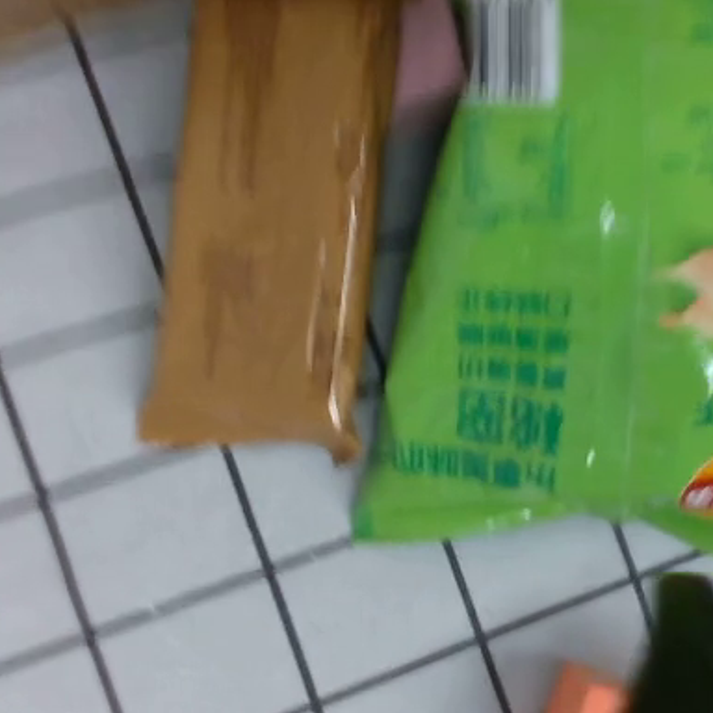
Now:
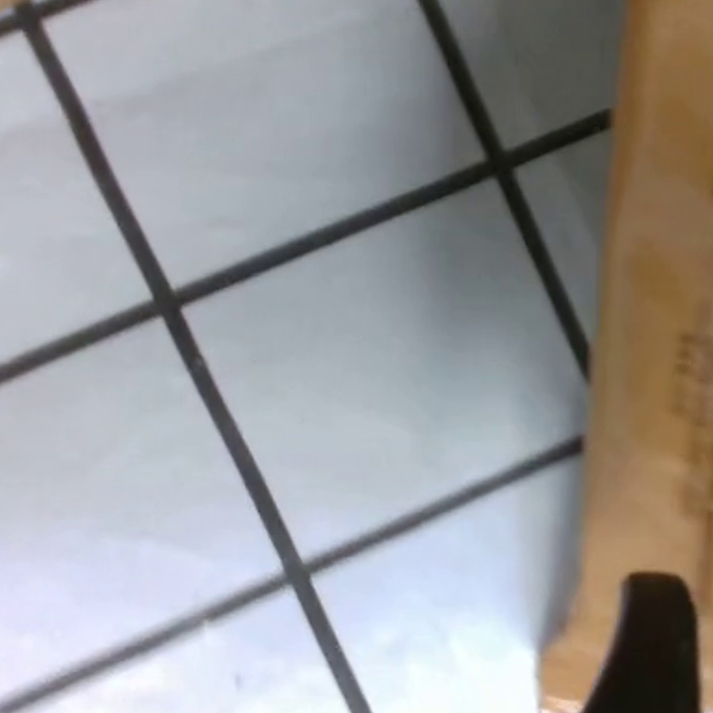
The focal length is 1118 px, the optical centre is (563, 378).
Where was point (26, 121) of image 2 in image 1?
out of view
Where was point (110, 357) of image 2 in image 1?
out of view
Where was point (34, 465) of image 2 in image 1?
out of view
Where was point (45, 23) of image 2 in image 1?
out of view
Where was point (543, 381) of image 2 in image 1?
[137, 283]
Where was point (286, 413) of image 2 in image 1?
[1, 286]
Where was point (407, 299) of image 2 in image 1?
[70, 237]
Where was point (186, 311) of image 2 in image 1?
out of view
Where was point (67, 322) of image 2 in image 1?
out of view
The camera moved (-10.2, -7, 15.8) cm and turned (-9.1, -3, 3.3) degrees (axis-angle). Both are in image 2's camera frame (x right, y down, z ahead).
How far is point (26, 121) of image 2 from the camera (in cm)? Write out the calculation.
In image 1: out of view, so can't triangulate
Depth: about 14.5 cm
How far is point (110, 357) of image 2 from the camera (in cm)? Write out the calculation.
In image 1: out of view, so can't triangulate
Depth: about 14.8 cm
